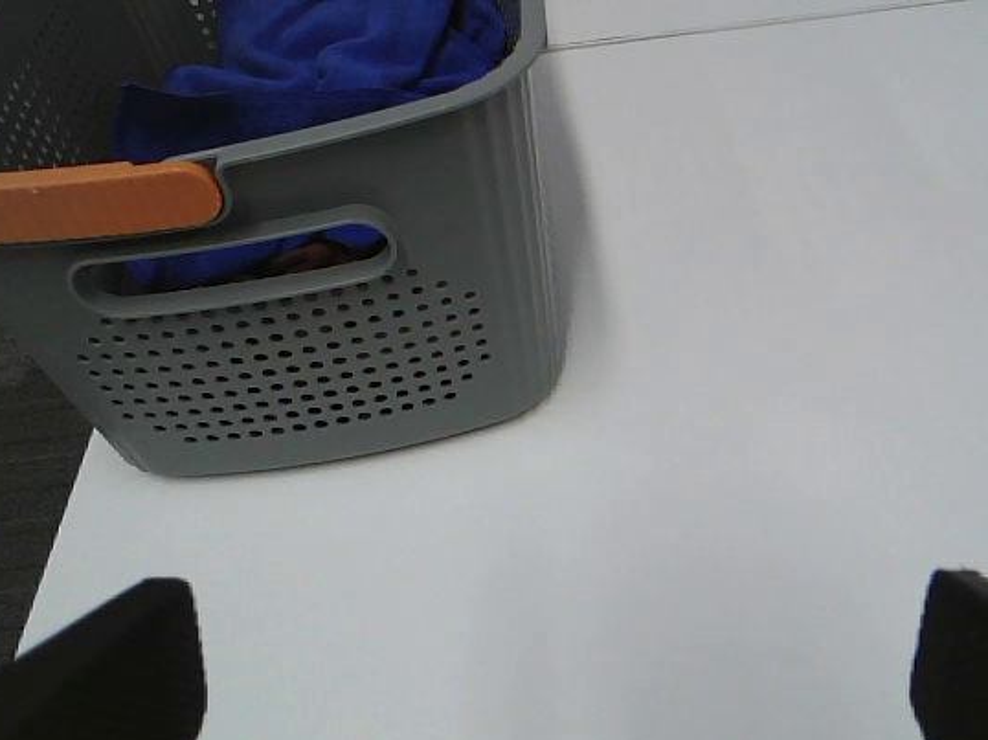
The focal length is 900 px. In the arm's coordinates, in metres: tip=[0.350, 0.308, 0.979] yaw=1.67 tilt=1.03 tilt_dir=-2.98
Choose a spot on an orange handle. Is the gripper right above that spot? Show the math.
Orange handle: at (92, 197)
Going straight down, the gripper lands: below the picture
Error right in the picture ~ -0.161 m
Error up in the picture ~ 0.191 m
Picture right, in the arm's axes = (cos(yaw), sin(yaw)) = (cos(1.67), sin(1.67)) = (-0.099, 0.995)
Picture up, in the arm's axes = (-sin(yaw), cos(yaw)) = (-0.995, -0.099)
Move = error right * picture right + error up * picture up = -0.161 * (-0.099, 0.995) + 0.191 * (-0.995, -0.099) = (-0.174, -0.179) m
Goal = tip + move = (0.350, 0.308) + (-0.174, -0.179) = (0.176, 0.129) m
Length of the move = sqrt((-0.174)**2 + (-0.179)**2) = 0.250 m
Lined up (within 0.02 m)? 0.250 >= 0.02, so no
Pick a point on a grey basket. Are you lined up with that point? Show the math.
Grey basket: at (342, 347)
Going straight down, the gripper lands: below the picture
Error right in the picture ~ -0.106 m
Error up in the picture ~ 0.207 m
Picture right, in the arm's axes = (cos(yaw), sin(yaw)) = (cos(1.67), sin(1.67)) = (-0.099, 0.995)
Picture up, in the arm's axes = (-sin(yaw), cos(yaw)) = (-0.995, -0.099)
Move = error right * picture right + error up * picture up = -0.106 * (-0.099, 0.995) + 0.207 * (-0.995, -0.099) = (-0.195, -0.126) m
Goal = tip + move = (0.350, 0.308) + (-0.195, -0.126) = (0.155, 0.182) m
Length of the move = sqrt((-0.195)**2 + (-0.126)**2) = 0.232 m
Lined up (within 0.02 m)? 0.232 >= 0.02, so no
